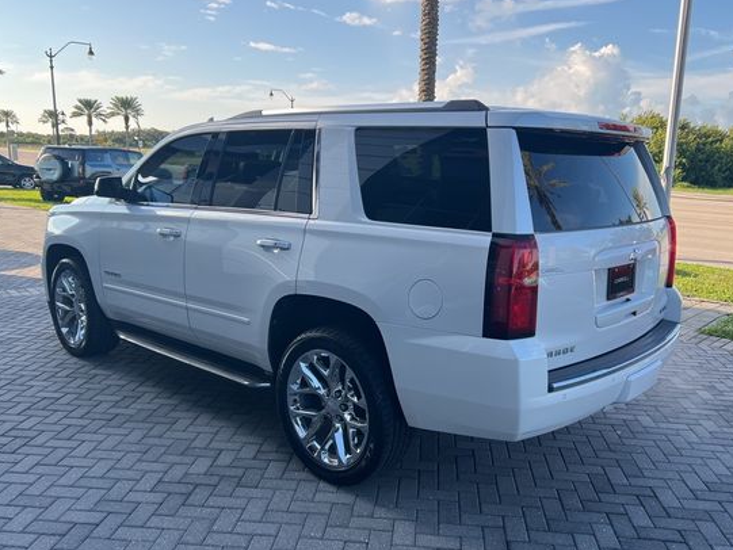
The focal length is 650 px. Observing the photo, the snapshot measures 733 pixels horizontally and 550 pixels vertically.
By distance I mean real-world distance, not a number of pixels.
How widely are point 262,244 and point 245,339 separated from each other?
25.2 inches

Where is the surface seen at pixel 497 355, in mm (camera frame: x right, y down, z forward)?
(579, 356, 2832)

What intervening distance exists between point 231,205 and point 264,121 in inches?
22.3

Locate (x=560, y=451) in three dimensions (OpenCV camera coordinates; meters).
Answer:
(1.24, 1.13, 4.09)

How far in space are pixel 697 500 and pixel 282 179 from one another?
2950 mm

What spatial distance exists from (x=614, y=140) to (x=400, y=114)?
118 centimetres

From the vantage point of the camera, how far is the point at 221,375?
414 cm

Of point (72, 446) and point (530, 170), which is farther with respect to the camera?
point (72, 446)

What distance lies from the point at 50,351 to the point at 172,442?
7.99 ft

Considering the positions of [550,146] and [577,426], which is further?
[577,426]

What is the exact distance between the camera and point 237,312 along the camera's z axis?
4001 millimetres

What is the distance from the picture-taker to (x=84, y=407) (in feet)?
15.1

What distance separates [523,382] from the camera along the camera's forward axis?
2822mm

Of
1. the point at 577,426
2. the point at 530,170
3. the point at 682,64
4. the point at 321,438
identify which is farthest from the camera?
the point at 682,64

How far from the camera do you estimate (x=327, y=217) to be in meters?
3.53

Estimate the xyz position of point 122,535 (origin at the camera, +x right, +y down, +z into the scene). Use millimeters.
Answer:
(-1160, 1242, 3075)

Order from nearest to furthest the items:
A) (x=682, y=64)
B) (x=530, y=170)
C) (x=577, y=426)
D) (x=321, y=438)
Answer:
(x=530, y=170) < (x=321, y=438) < (x=577, y=426) < (x=682, y=64)

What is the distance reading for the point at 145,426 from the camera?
433 cm

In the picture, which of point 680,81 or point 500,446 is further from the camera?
point 680,81

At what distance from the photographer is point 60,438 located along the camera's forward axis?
4.12 meters

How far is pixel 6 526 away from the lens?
124 inches

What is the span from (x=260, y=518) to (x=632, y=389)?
6.67ft

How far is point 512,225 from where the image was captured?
285 centimetres
